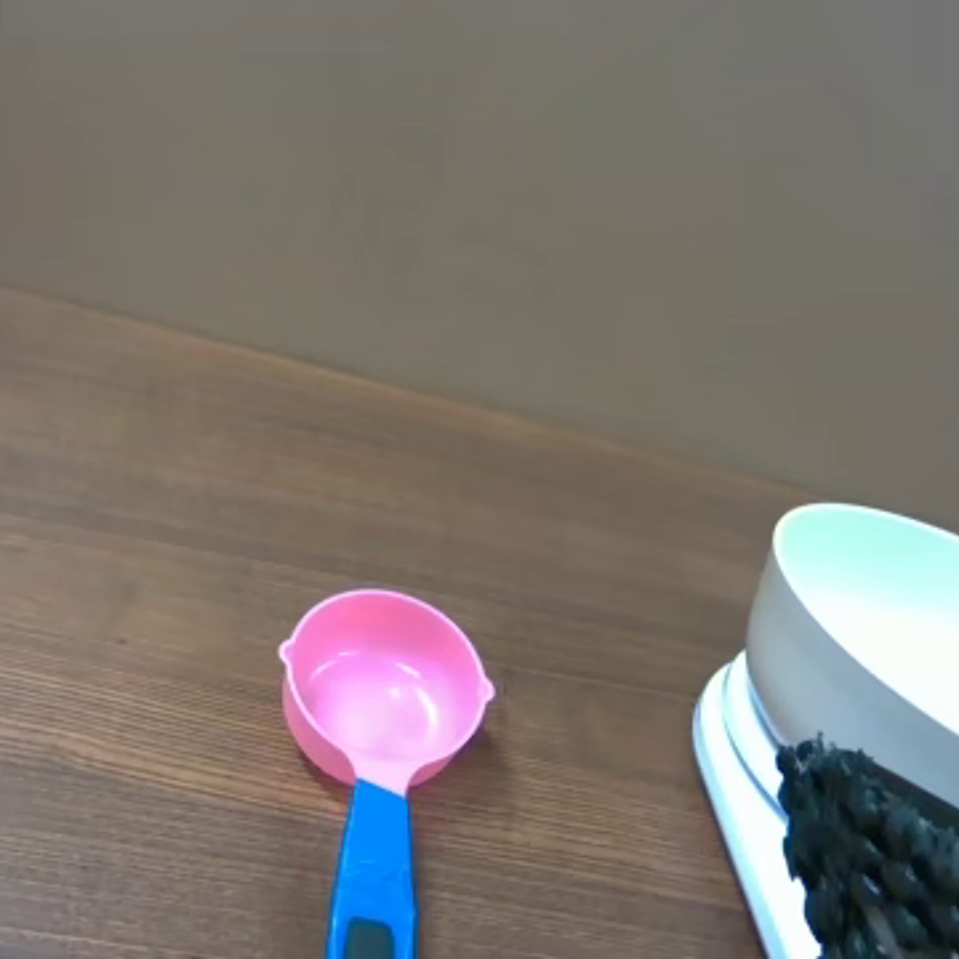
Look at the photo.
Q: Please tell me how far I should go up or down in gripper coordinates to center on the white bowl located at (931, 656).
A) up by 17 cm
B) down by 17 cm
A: B
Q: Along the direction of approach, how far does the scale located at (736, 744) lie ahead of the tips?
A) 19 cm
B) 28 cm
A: A
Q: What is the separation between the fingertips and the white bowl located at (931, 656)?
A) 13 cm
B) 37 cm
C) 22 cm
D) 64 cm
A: B
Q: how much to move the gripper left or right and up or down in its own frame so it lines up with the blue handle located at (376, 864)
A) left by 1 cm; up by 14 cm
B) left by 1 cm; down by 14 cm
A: B
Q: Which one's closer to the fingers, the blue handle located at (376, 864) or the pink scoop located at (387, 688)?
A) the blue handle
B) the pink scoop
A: A
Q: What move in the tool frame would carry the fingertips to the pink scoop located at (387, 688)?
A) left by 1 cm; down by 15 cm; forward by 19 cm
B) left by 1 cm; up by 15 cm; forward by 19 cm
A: A
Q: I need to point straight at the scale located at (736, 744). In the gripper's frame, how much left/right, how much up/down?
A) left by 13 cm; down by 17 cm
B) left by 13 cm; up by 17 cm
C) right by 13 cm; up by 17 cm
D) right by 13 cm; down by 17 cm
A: D
